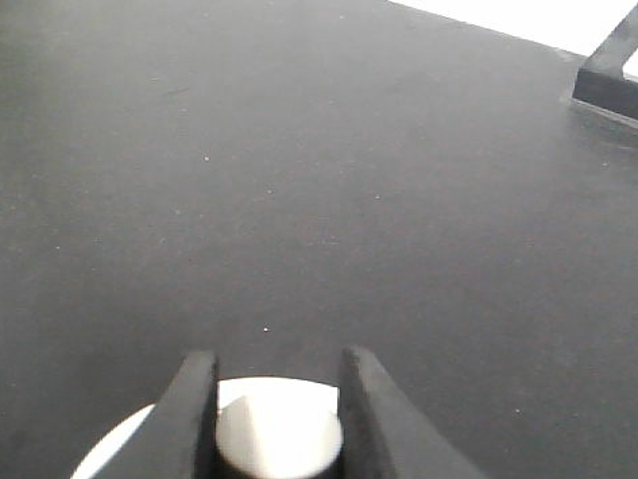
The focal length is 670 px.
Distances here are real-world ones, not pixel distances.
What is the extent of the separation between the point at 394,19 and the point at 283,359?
49.9 centimetres

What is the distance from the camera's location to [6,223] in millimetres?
358

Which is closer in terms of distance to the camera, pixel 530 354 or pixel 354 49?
pixel 530 354

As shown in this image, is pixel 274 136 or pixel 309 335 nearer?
pixel 309 335

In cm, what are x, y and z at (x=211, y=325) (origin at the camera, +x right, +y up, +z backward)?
(-4.8, -3.9, -29.2)

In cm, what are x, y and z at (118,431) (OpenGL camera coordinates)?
(-7.3, -7.0, -23.7)

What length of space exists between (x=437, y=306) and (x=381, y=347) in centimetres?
3.9

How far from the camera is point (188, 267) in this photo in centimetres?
32.7

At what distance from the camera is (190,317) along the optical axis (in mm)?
296

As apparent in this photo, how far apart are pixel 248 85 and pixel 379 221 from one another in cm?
22.2

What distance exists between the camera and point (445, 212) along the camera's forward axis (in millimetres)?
375

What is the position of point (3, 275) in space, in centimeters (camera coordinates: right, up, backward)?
(-15.6, -1.8, -31.9)

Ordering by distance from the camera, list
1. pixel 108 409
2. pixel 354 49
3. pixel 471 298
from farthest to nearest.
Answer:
1. pixel 354 49
2. pixel 471 298
3. pixel 108 409

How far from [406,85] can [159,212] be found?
0.832 feet

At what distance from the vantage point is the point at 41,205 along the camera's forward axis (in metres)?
0.373

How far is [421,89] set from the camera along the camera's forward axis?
0.527 metres

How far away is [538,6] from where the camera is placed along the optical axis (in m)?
0.608

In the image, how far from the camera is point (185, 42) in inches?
24.50

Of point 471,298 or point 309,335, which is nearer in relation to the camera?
point 309,335

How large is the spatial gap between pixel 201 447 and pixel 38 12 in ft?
2.372

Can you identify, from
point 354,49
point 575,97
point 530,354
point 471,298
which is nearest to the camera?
point 530,354

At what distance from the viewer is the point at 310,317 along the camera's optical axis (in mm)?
298

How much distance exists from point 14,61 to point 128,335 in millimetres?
398
